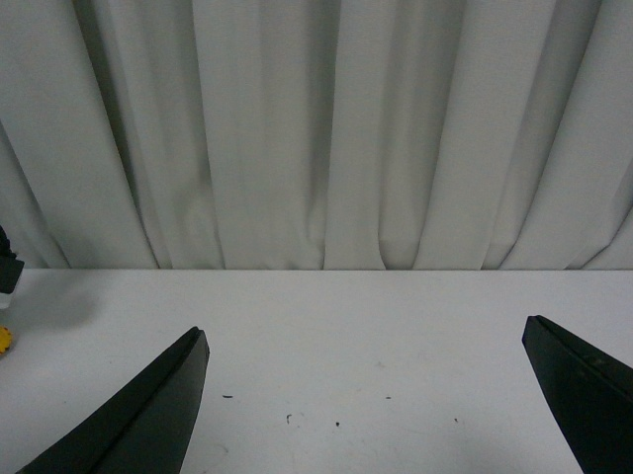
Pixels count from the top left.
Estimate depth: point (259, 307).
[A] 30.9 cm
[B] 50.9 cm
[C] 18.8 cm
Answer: [B] 50.9 cm
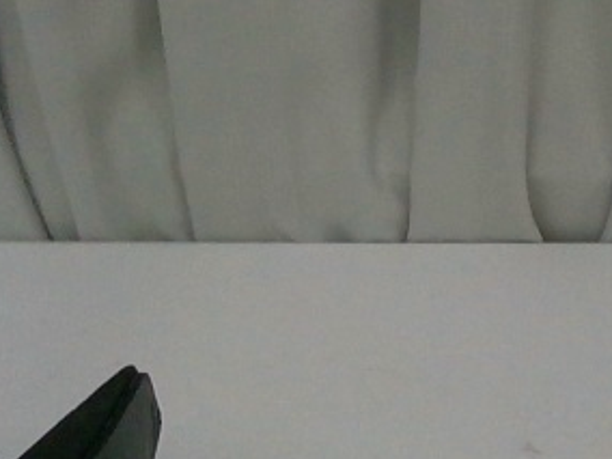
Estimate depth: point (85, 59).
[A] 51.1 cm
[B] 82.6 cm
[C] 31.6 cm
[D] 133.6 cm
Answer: [A] 51.1 cm
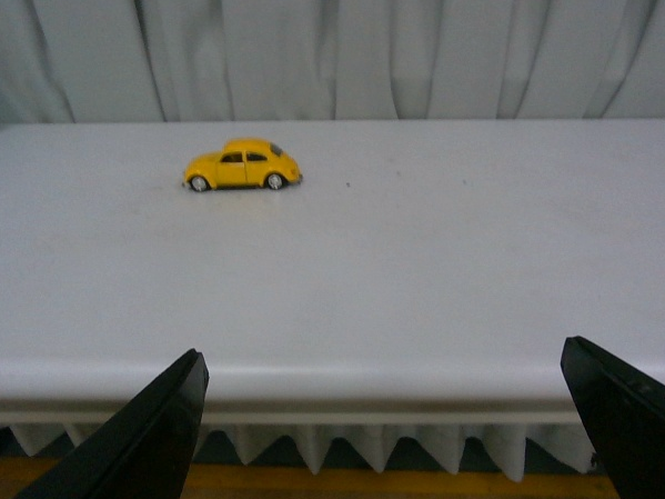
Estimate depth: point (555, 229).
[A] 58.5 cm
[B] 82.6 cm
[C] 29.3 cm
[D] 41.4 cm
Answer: [D] 41.4 cm
